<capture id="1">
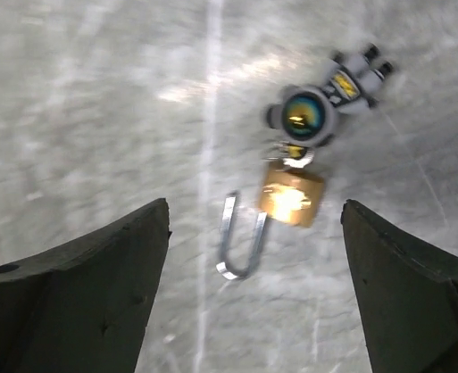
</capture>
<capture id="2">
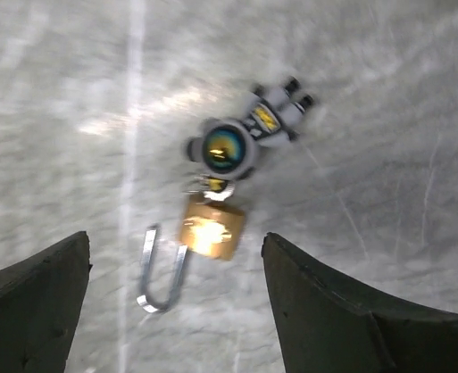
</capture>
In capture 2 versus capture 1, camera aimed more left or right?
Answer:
right
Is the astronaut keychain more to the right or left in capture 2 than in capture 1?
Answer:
left
